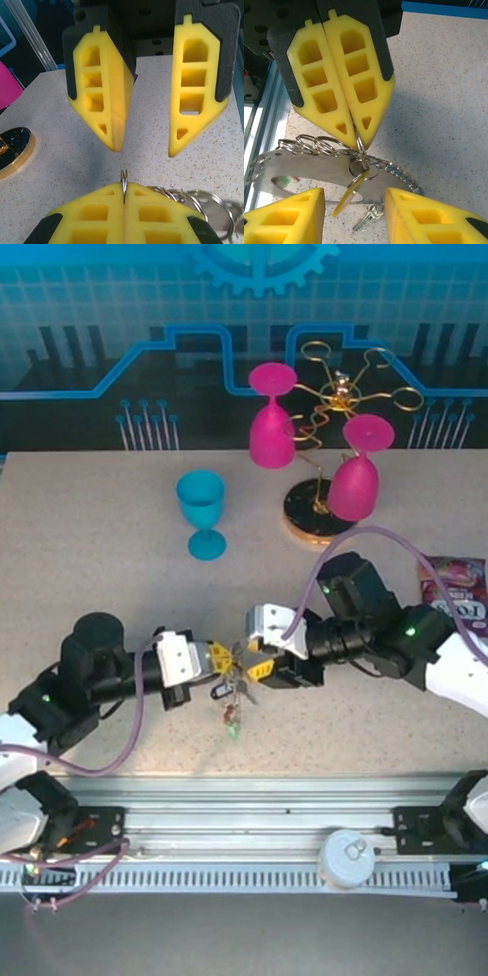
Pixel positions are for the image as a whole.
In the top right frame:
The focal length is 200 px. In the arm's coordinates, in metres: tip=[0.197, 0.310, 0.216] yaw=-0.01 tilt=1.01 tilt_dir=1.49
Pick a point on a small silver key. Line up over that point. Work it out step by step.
Small silver key: at (369, 218)
Where the gripper would land: (336, 228)
Error right in the picture ~ 0.045 m
Error up in the picture ~ 0.013 m
Picture right, in the arm's axes = (cos(yaw), sin(yaw)) = (cos(-0.01), sin(-0.01)) = (1.000, -0.010)
Picture up, in the arm's axes = (-sin(yaw), cos(yaw)) = (0.010, 1.000)
Move = error right * picture right + error up * picture up = 0.045 * (1.000, -0.010) + 0.013 * (0.010, 1.000) = (0.045, 0.013) m
Goal = tip + move = (0.197, 0.310) + (0.045, 0.013) = (0.242, 0.323) m
Length of the move = sqrt(0.045**2 + 0.013**2) = 0.047 m
Lined up before the move (within 0.02 m)? 0.047 >= 0.02, so no
